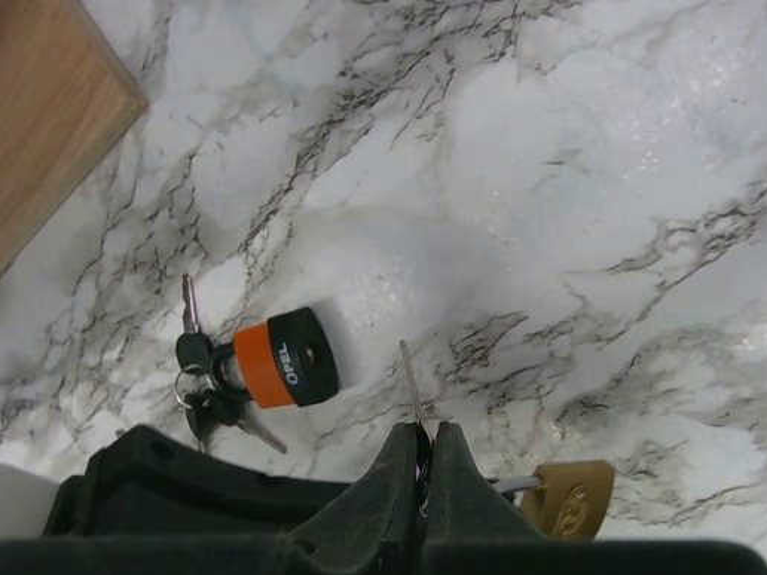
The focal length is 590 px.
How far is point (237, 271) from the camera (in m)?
0.298
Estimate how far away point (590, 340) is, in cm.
25.3
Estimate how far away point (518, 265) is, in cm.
25.4
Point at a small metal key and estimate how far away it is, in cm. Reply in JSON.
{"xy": [192, 348], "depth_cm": 31.4}
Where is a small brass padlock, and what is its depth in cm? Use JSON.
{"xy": [565, 505], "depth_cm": 20.7}
